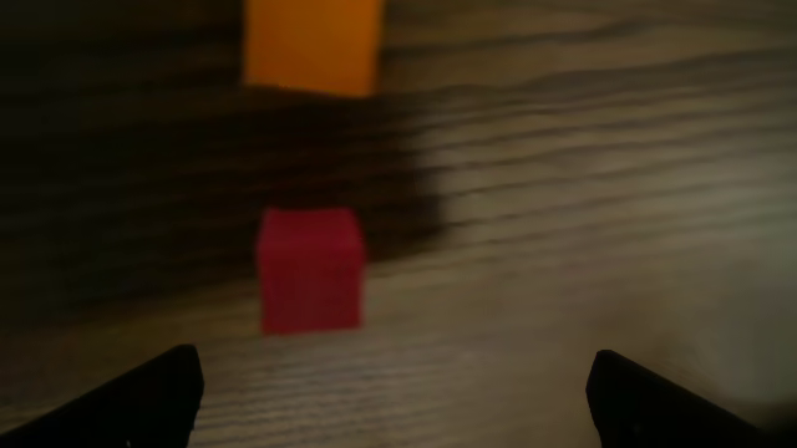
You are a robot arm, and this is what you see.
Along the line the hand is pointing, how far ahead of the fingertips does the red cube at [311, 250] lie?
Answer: About 1.3cm.
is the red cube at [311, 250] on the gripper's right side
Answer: No.
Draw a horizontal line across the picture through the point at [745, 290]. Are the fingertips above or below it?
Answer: Below.
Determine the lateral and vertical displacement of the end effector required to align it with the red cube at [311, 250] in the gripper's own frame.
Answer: Left: 2.0cm and up: 2.6cm.
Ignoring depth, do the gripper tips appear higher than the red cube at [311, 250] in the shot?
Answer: No.
